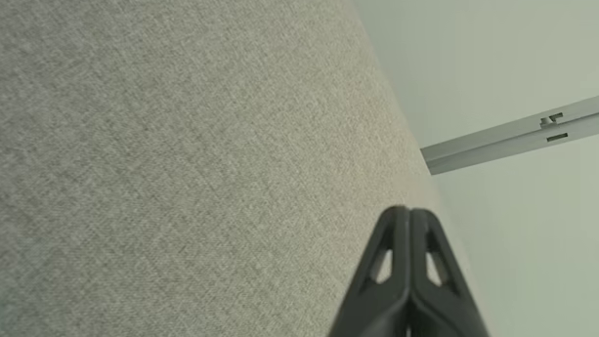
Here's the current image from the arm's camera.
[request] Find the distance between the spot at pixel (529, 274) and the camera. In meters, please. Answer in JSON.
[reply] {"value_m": 0.864}
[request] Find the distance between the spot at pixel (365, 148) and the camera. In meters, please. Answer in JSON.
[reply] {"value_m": 0.317}
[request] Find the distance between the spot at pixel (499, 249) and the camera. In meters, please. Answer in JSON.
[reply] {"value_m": 0.864}
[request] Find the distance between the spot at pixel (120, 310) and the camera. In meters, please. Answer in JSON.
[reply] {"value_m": 0.161}
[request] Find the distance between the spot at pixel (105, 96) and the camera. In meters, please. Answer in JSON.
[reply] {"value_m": 0.175}
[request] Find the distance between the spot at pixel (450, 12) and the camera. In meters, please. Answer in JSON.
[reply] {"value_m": 0.678}
